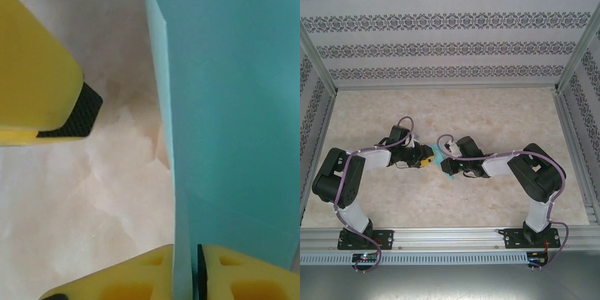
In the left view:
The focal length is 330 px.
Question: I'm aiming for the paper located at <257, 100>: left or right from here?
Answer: right

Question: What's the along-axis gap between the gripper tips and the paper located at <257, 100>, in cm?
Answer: about 3.3 cm

